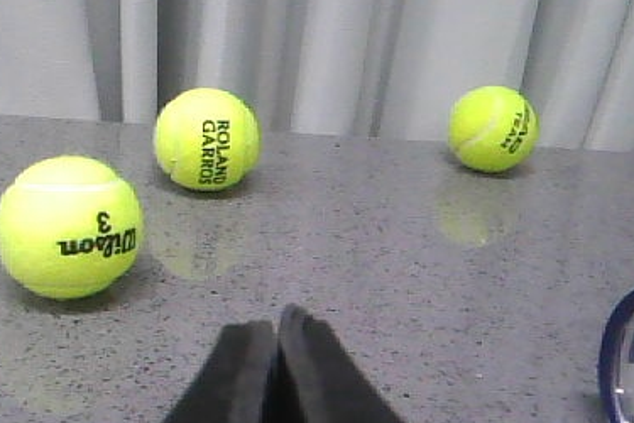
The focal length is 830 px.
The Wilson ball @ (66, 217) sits 36.5 centimetres from the camera.
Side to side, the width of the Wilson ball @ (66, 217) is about 6.5 centimetres.
